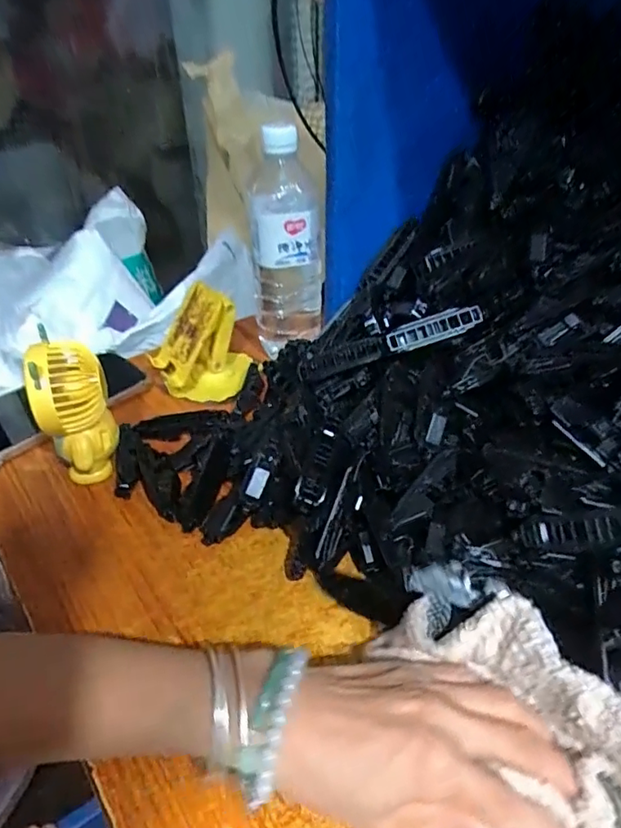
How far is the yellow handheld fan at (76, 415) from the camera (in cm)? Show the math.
Edges: (42, 325), (86, 484)
Physical size ≈ 12.2 cm
Size in the image = √((86 − 42)² + (484 − 325)²) = 165 px
Focal length ≈ 550 px
Distance from the camera = focal length × physical size / size in the image = 550 × 12.2 / 165 = 40.7 cm
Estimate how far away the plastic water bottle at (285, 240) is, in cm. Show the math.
Edges: (278, 123), (295, 339)
Physical size ≈ 20.5 cm
Size in the image = √((295 − 278)² + (339 − 123)²) = 217 px
Distance from the camera = focal length × physical size / size in the image = 550 × 20.5 / 217 = 52.0 cm
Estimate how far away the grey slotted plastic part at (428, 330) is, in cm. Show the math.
Edges: (386, 345), (482, 313)
Physical size ≈ 7.8 cm
Size in the image = √((482 − 386)² + (345 − 313)²) = 101 px
Distance from the camera = focal length × physical size / size in the image = 550 × 7.8 / 101 = 42.5 cm
